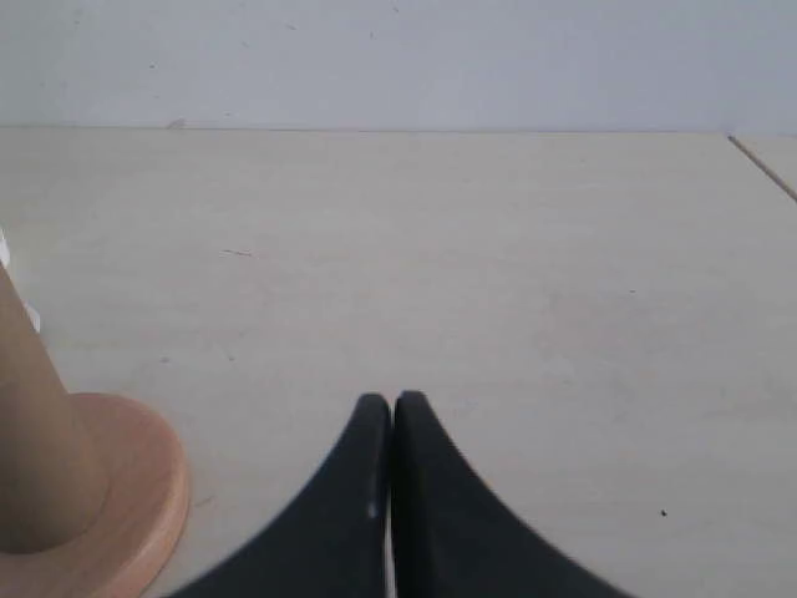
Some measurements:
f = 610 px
Is the target, the cardboard tube, left or right of where the fingers are?
left

To point directly at the cardboard tube, which way does the arm need to shift in the wrist camera view, upward or downward?
down

Say the depth of the cardboard tube. Roughly is fine. Don't use digits.
twenty-five centimetres

